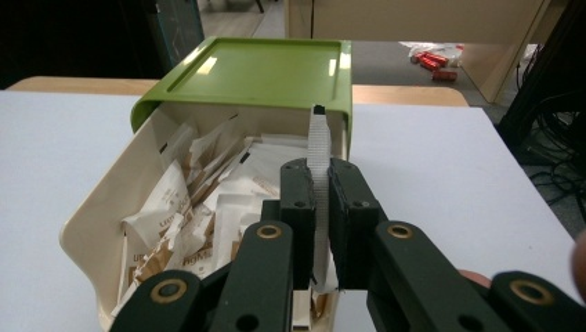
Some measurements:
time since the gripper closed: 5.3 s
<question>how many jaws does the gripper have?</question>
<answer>two jaws</answer>
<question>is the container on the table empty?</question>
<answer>no, it's got a bunch of small packets in it.</answer>
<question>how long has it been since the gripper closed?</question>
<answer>it's been 5.3 seconds since the gripper closed.</answer>
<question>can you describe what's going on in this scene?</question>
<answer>a black gripper is holding a thin white packet over an open cream container with a green top, which sits on a white table. the container has more white and brown packets inside. in the background there's some furniture, cables and a few red items on the floor.</answer>
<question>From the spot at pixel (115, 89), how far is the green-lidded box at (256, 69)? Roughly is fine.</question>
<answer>41 cm</answer>
